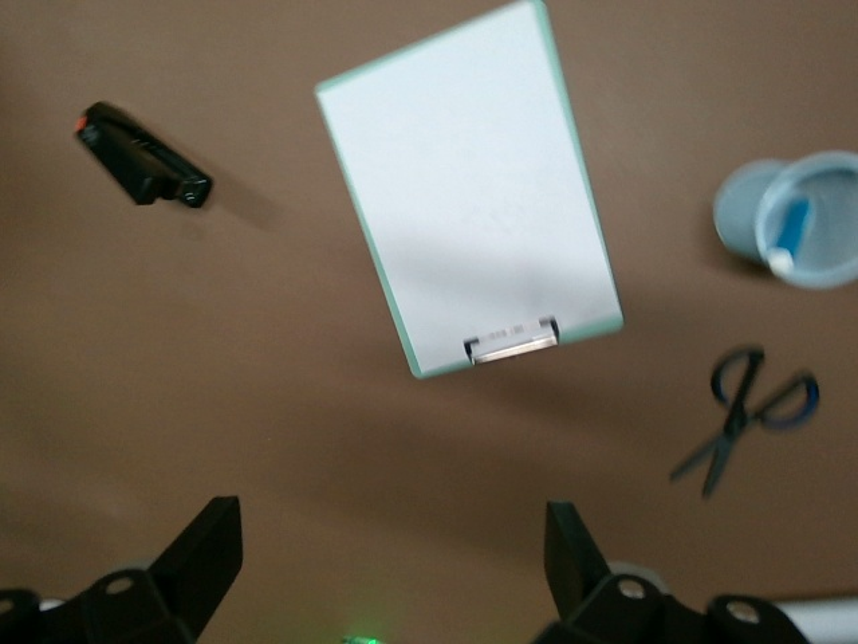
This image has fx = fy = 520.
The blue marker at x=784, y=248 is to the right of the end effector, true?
Yes

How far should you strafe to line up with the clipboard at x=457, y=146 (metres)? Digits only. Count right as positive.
0.039

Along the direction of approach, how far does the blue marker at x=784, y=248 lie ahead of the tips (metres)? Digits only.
0.226

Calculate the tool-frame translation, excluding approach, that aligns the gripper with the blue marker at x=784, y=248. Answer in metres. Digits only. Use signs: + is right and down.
(0.274, -0.090)

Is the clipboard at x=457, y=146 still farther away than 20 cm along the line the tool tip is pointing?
Yes

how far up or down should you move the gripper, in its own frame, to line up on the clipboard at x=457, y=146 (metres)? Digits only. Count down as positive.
-0.189

